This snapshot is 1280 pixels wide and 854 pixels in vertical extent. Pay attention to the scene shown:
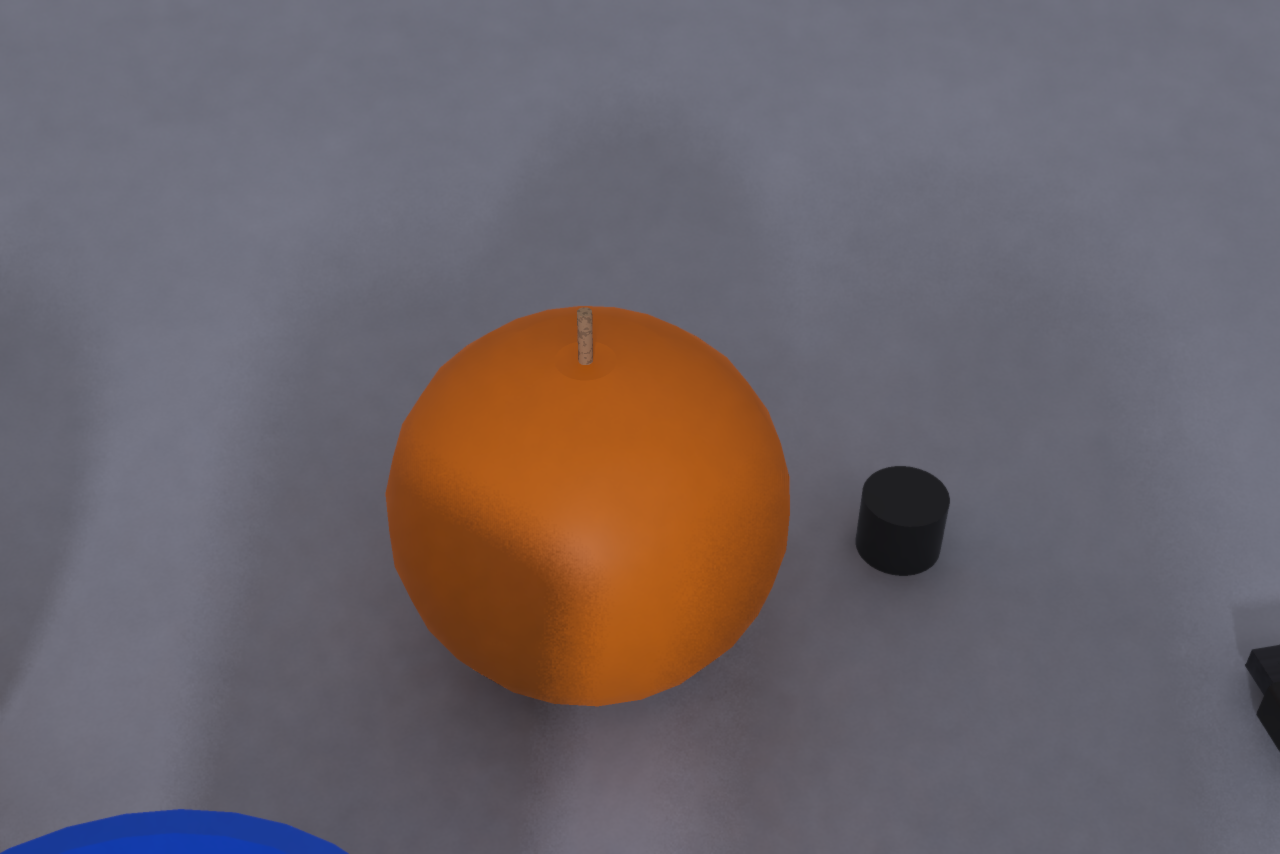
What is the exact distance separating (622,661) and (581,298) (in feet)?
0.478

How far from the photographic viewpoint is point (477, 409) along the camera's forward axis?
25.1 cm

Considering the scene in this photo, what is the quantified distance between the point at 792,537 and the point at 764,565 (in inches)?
2.31

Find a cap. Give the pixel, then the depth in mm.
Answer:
(902, 520), 300 mm

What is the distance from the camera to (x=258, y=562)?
12.24 inches

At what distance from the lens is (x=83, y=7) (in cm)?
49.3

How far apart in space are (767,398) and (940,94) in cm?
15.2

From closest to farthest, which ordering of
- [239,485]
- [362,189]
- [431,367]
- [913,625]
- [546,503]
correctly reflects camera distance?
[546,503], [913,625], [239,485], [431,367], [362,189]

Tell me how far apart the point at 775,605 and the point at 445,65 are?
0.772 ft

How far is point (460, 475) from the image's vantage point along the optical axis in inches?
9.74

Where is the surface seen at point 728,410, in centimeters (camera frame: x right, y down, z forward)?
(1.5, -0.3, 25.6)

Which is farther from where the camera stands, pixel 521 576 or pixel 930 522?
pixel 930 522

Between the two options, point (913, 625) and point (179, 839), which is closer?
point (179, 839)

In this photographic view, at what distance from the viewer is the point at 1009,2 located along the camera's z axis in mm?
499

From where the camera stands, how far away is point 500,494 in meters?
0.243

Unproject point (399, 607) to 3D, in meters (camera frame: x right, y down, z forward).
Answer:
(-0.048, 0.036, 0.302)

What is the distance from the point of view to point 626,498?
24.2 cm

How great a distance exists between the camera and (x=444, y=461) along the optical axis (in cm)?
25.0
